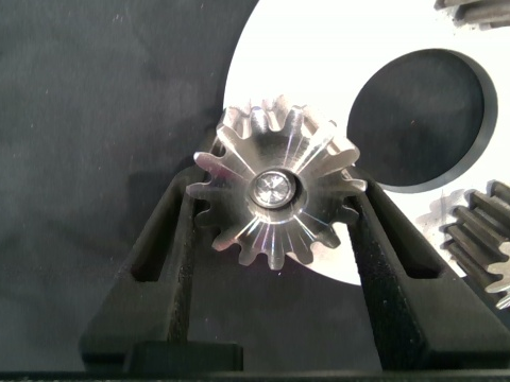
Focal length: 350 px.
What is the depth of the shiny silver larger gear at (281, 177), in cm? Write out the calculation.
True size ~ 4.4 cm
Endpoints: (236, 243), (323, 118)
Apparent size = sqrt((323 - 236)**2 + (243 - 118)**2) = 152 px
Depth = focal length * true size / apparent size = 350 * 4.4 / 152 = 10.1 cm
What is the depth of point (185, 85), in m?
0.12
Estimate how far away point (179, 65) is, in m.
0.12
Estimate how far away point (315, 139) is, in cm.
9.2
